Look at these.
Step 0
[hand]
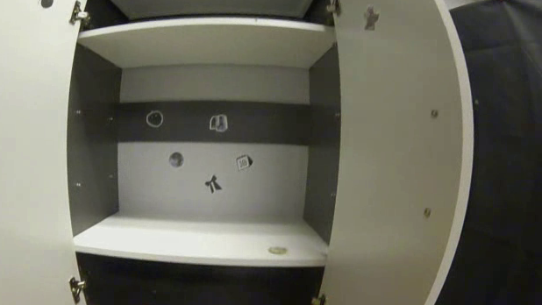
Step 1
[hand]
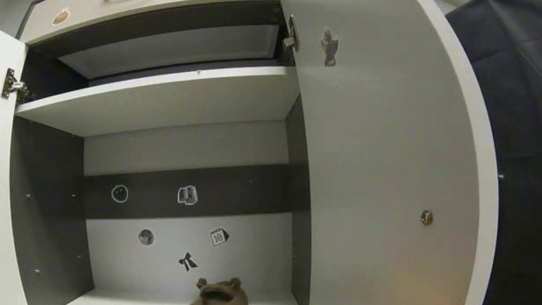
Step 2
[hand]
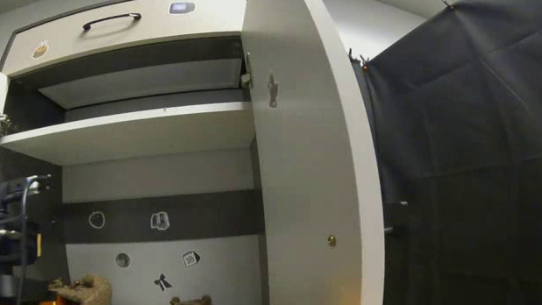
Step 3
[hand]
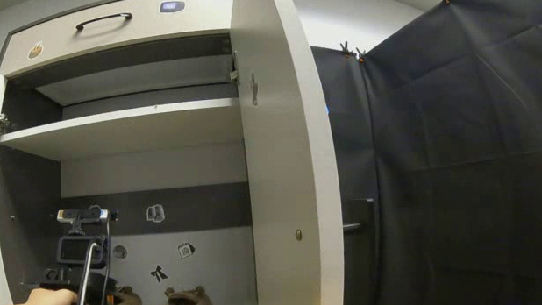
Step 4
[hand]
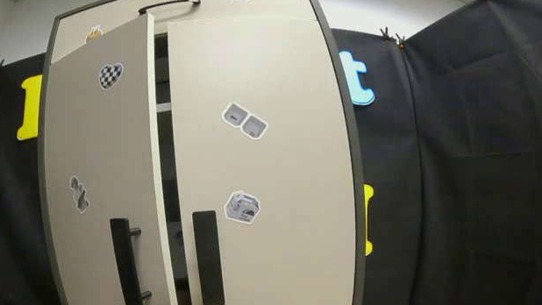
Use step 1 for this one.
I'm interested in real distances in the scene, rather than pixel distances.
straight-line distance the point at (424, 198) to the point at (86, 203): 68.9 centimetres.
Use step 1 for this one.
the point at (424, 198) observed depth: 12.6 centimetres.
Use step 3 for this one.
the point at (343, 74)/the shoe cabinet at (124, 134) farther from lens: The point at (343, 74).
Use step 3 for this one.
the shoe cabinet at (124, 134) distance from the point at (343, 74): 108.4 centimetres.
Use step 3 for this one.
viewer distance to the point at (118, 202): 61.0 centimetres.
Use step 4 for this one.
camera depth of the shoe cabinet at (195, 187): 37.0 centimetres.
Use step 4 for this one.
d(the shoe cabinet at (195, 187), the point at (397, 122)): 105.3 centimetres.
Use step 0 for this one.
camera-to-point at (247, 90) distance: 70.7 centimetres.
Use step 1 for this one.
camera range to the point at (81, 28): 36.0 centimetres.
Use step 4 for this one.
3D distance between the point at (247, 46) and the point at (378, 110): 87.8 centimetres.
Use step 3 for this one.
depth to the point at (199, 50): 49.9 centimetres.
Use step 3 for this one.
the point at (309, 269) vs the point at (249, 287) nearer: The point at (309, 269).
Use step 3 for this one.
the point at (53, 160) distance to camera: 56.3 centimetres.
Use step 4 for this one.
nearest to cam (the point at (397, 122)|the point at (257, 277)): The point at (257, 277).
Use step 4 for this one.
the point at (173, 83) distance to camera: 39.3 centimetres.
